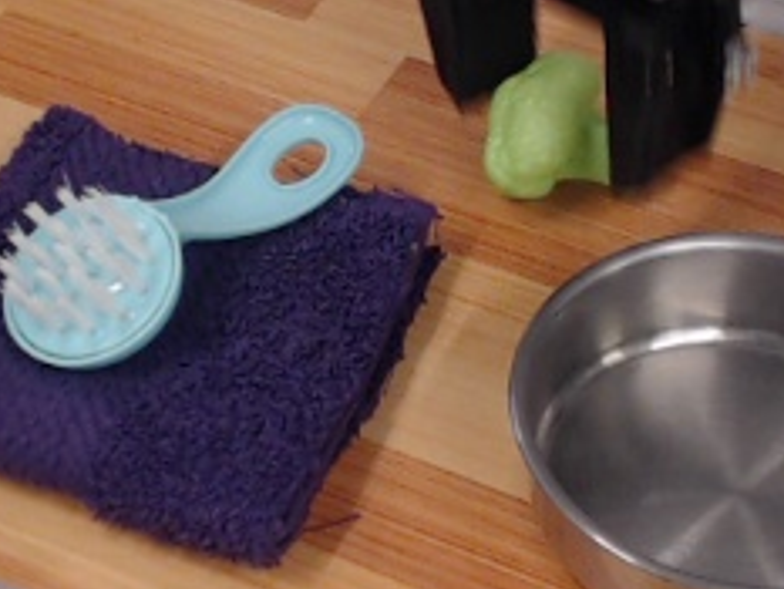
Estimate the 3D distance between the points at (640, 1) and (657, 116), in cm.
2.6
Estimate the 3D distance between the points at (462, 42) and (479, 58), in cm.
0.9
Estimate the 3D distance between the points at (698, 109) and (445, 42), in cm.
6.7
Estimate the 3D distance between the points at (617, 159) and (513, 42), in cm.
5.8
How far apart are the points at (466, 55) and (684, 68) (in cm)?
7.4
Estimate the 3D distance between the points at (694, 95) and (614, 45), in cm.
3.4
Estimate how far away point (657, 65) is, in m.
0.436
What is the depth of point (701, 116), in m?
0.471
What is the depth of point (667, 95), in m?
0.444
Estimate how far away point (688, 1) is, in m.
0.436
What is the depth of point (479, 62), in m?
0.504
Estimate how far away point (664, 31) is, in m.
0.434
